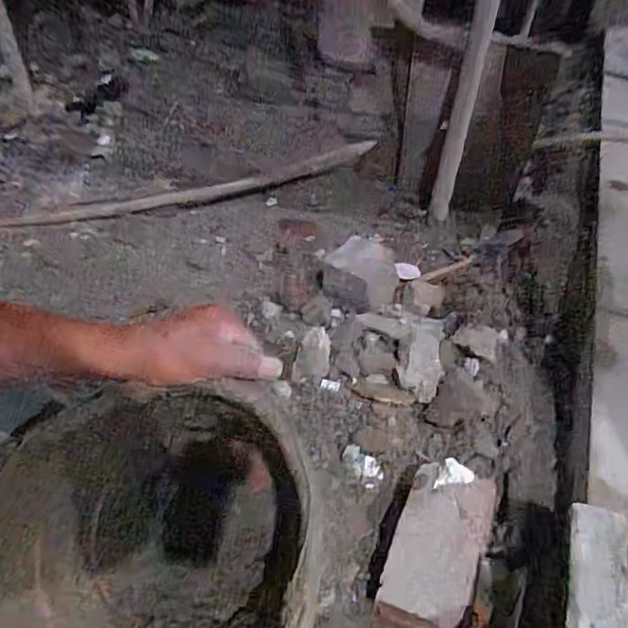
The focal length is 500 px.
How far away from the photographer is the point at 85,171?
140.2 cm

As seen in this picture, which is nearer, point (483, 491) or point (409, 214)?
point (483, 491)

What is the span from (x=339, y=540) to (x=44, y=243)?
86.6 centimetres

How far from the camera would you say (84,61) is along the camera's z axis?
1802 millimetres

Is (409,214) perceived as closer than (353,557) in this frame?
No

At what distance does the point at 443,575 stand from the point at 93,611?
1.121 ft

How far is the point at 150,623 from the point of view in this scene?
1.593ft

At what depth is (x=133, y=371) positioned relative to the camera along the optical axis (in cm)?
39.0

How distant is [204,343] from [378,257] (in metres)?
0.58

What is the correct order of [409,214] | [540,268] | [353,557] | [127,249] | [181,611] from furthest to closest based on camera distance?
[409,214] > [127,249] > [540,268] > [353,557] > [181,611]

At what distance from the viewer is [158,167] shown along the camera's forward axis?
142.6 cm

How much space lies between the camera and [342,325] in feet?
2.95

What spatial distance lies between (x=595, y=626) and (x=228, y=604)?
34.3 centimetres

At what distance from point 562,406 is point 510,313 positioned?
22.1 centimetres

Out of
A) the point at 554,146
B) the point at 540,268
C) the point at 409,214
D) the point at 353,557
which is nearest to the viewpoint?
the point at 353,557

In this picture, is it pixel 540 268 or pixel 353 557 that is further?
pixel 540 268

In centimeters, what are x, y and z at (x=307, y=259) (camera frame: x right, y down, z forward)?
(-1.1, -11.6, 108.4)

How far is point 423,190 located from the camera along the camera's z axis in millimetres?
1238

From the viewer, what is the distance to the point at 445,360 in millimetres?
810

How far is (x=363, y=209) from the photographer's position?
4.136 ft

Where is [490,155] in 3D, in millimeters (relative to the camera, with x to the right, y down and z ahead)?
(445, -396, 1239)

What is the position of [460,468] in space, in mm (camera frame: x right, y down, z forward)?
(185, 193, 608)

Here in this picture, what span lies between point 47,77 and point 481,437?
1.74 metres
